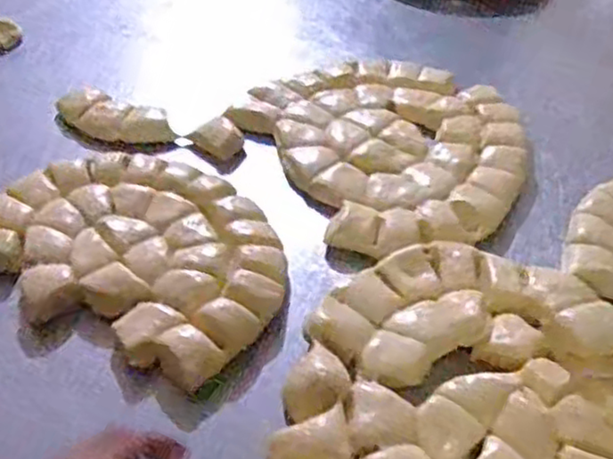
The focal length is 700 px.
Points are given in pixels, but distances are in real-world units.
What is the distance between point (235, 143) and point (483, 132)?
0.249 m

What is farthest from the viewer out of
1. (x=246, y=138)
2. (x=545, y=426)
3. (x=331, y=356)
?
(x=246, y=138)

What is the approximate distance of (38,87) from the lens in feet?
3.263

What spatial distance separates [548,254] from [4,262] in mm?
461

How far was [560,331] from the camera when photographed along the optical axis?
1.680 feet

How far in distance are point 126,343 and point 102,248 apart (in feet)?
0.327

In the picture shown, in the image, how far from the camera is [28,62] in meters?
0.983

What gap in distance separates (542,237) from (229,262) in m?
0.276

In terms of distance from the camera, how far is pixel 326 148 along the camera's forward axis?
690 mm

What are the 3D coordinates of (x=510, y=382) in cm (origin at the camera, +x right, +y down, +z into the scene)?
(14.1, 10.6, 48.4)

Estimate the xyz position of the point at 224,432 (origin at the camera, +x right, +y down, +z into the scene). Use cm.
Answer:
(-5.7, 14.1, 49.0)

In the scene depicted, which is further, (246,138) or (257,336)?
(246,138)

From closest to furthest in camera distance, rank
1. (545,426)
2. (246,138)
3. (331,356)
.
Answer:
(545,426) < (331,356) < (246,138)

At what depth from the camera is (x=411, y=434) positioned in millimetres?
468

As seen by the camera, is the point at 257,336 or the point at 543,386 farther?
the point at 257,336

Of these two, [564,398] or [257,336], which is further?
[257,336]

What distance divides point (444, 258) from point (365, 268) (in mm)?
65

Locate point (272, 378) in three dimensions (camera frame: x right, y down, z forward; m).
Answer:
(-0.025, 0.110, 0.518)

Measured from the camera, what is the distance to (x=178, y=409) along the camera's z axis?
0.505 m

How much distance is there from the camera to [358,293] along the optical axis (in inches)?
21.95

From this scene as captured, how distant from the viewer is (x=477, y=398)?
48.1 centimetres

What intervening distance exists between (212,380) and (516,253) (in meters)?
0.281

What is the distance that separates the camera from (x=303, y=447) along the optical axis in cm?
46.5
